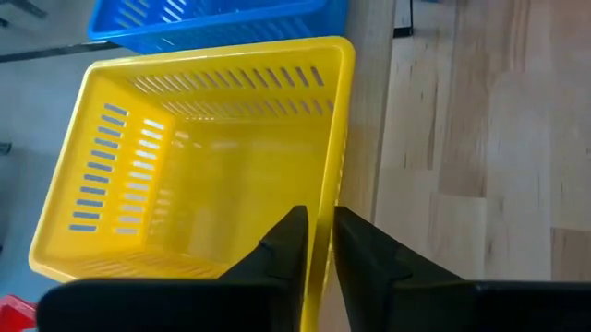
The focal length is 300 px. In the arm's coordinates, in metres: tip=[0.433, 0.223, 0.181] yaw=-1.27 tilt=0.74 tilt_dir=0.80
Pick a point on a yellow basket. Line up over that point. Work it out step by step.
Yellow basket: at (202, 157)
Spot straight below the gripper: (393, 242)
Offset right in the image ≈ -0.097 m
Offset up in the image ≈ 0.051 m
Image right, in the arm's axes = (cos(yaw), sin(yaw)) = (cos(-1.27), sin(-1.27)) = (0.296, -0.955)
Image up, in the arm's axes = (-sin(yaw), cos(yaw)) = (0.955, 0.296)
Move = offset right * image right + offset up * image up = -0.097 * (0.296, -0.955) + 0.051 * (0.955, 0.296) = (0.020, 0.108) m
Goal = tip + move = (0.433, 0.223) + (0.020, 0.108) = (0.453, 0.331) m
Length of the move = sqrt(0.020^2 + 0.108^2) = 0.110 m
Lined up before the move (within 0.02 m)? 0.110 >= 0.02, so no
